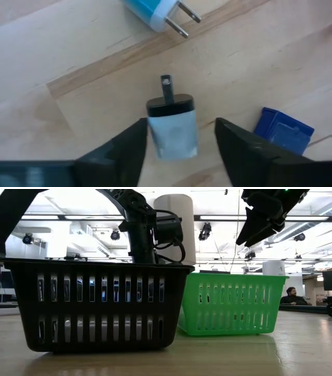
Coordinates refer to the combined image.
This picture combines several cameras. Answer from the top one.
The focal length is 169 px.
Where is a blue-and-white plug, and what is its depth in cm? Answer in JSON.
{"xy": [155, 10], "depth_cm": 8.8}
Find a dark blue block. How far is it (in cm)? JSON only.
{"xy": [283, 129], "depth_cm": 11.6}
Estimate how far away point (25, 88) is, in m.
0.112
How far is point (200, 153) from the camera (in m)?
0.130
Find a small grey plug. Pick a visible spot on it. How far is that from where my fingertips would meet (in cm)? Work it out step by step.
Where the fingertips would meet: pixel (182, 124), depth ≈ 11.0 cm
Small grey plug: pixel (172, 129), depth ≈ 9.5 cm
Forward = object depth - fingertip depth = 9.5 - 11.0 = -1.5 cm
Right of the fingertips ≈ -0.7 cm
Down from the fingertips ≈ 0.0 cm
Total distance = sqrt(forward^2 + right^2 + down^2) = sqrt((-1.5)^2 + (-0.7)^2 + 0.0^2) = 1.7 cm
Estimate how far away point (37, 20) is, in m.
0.108
